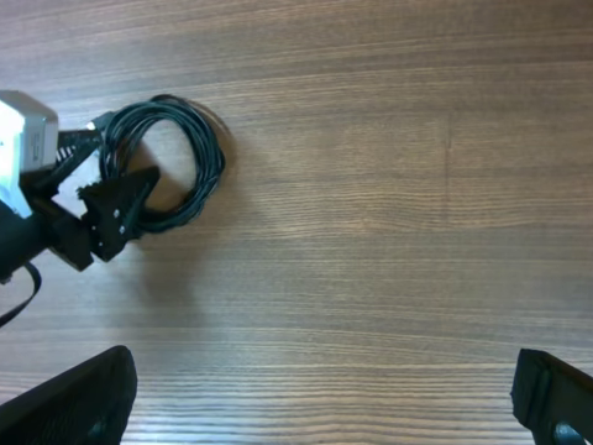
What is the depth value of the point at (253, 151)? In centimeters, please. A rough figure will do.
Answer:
About 38 cm
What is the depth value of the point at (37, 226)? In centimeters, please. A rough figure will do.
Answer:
About 30 cm
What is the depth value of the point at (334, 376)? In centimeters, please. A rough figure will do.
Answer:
About 36 cm
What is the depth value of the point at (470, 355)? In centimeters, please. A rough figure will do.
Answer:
About 34 cm
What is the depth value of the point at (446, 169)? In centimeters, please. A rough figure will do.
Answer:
About 35 cm
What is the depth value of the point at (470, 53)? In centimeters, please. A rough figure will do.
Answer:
About 34 cm
